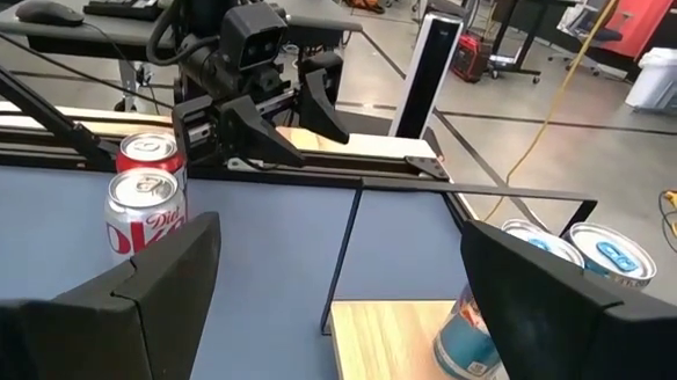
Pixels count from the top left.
> Seen from the wrist camera, should the robot steer its gripper right or left to approach the Coke can at 145,204?
Left
> Relative to the silver can at 616,258, is a rightward gripper move in the camera view a move toward or away from it?
Toward
> After the wrist spins the camera half a turn around its viewing axis, where would the Coke can at 145,204 be relative to the silver can at 616,258: right or left?
Right
